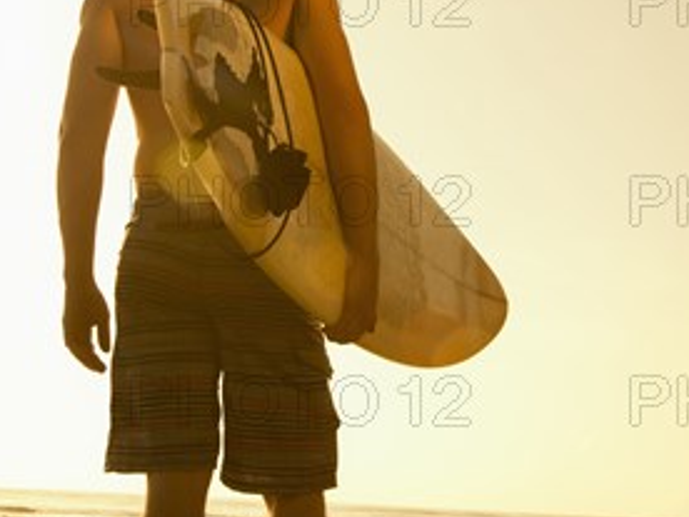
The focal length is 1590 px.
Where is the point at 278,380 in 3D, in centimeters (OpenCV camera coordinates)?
(-16, 30, 391)

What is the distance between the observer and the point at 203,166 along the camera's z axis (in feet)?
12.7

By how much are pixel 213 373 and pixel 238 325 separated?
0.13 m

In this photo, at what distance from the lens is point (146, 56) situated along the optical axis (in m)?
4.08

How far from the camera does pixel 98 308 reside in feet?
13.6

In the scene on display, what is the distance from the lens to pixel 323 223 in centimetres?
396

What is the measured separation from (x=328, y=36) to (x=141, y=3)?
19.4 inches

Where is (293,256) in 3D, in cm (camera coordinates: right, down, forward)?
(-12, -1, 385)

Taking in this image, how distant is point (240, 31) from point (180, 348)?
78 cm

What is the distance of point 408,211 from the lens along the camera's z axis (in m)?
4.40

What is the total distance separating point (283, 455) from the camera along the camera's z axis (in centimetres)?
388

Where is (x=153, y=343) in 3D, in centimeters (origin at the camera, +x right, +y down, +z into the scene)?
(-47, 21, 393)

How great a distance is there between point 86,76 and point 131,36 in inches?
6.3

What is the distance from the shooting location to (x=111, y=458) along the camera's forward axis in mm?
3944

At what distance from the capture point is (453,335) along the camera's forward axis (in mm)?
4443

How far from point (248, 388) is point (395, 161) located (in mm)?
886

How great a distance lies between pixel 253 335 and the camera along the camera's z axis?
154 inches

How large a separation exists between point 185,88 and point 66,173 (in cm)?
50
